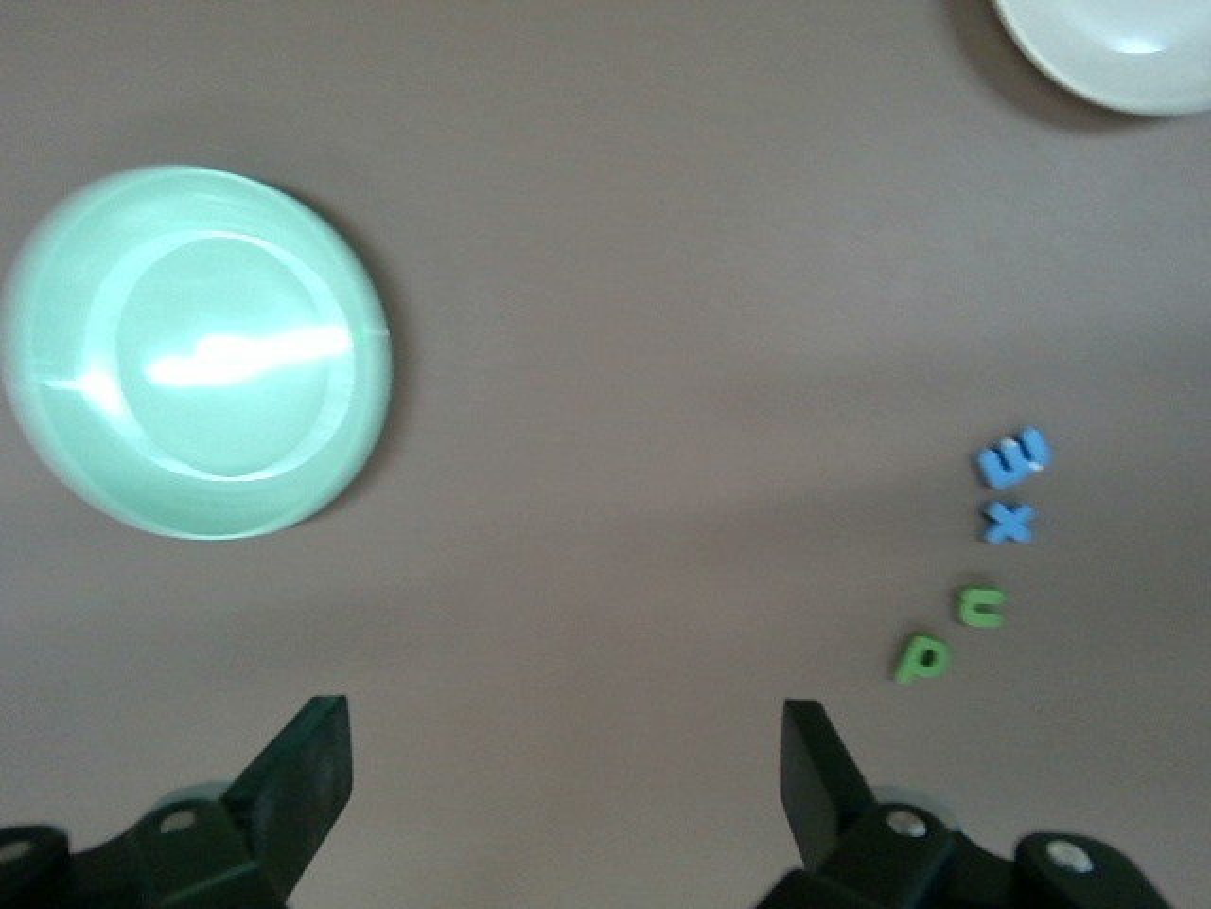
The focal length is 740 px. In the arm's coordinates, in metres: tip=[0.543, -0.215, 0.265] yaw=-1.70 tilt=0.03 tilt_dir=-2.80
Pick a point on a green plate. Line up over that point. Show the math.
Green plate: pixel (199, 351)
Spot straight below the gripper: (588, 515)
Gap right in the image ≈ -0.218 m
Gap up in the image ≈ 0.102 m
Image right, in the arm's axes = (cos(yaw), sin(yaw)) = (cos(-1.70), sin(-1.70)) = (-0.129, -0.992)
Image up, in the arm's axes = (-sin(yaw), cos(yaw)) = (0.992, -0.129)
Move = gap right * image right + gap up * image up = -0.218 * (-0.129, -0.992) + 0.102 * (0.992, -0.129) = (0.129, 0.203) m
Goal = tip + move = (0.543, -0.215) + (0.129, 0.203) = (0.672, -0.012) m
Distance to move = sqrt(0.129^2 + 0.203^2) = 0.241 m
Lined up before moving (within 0.02 m)? 0.241 >= 0.02, so no
